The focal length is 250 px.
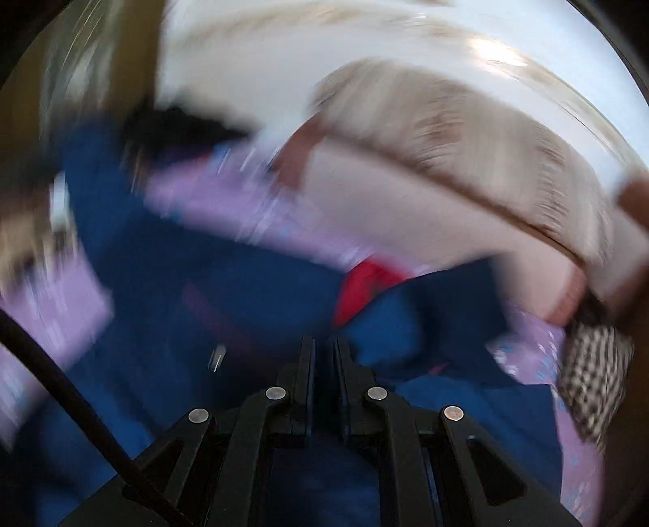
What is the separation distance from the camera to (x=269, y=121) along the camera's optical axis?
0.693 metres

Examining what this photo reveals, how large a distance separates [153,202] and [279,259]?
0.940 feet

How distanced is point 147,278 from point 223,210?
199mm

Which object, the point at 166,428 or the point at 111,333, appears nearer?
the point at 166,428

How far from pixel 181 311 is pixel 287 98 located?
718 millimetres

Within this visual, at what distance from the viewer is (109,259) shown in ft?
0.883

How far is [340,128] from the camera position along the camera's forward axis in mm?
403

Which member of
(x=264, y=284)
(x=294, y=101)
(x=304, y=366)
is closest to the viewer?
(x=304, y=366)

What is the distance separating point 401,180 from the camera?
403mm

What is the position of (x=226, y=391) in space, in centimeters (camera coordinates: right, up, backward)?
(-8.5, -10.0, -19.5)

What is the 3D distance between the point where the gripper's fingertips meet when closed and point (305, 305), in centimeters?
16.3

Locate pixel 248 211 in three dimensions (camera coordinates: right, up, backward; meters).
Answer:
(-0.135, 0.124, -0.432)

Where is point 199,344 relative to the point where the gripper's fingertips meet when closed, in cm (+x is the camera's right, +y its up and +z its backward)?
(-12.1, -2.8, -8.9)

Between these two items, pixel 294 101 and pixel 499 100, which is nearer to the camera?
pixel 499 100

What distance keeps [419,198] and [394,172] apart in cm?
6.3

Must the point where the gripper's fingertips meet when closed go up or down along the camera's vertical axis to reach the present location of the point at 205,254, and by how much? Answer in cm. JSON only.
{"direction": "up", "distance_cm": 7.1}

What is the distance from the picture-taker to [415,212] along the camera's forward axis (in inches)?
16.27

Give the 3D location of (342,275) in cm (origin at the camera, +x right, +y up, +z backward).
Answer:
(2.9, 0.4, -34.0)

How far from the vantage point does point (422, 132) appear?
34.2 centimetres

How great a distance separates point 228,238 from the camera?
1.199ft

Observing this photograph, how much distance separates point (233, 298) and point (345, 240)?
0.239 m

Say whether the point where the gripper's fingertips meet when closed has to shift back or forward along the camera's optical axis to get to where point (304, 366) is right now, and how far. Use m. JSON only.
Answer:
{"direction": "back", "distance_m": 0.043}

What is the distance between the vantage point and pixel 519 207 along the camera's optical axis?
1.042 feet

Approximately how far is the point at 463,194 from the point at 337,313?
31.0 cm

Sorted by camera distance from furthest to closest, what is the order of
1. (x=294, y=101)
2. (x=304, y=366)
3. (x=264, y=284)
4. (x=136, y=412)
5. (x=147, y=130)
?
(x=294, y=101)
(x=147, y=130)
(x=264, y=284)
(x=136, y=412)
(x=304, y=366)

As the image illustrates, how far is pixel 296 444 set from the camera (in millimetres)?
60

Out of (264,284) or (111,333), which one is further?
(264,284)
